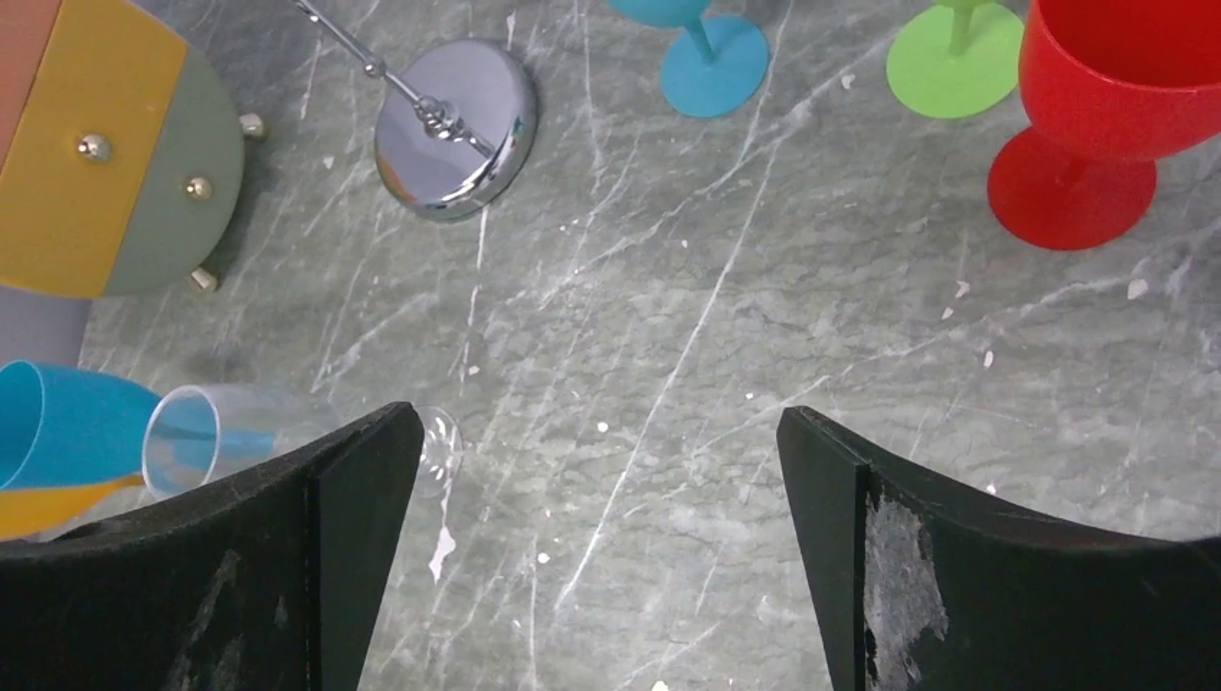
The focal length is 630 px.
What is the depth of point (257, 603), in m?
0.08
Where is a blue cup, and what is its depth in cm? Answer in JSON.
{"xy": [74, 411], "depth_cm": 38.8}
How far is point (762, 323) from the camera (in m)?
0.38
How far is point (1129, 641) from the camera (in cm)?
5.1
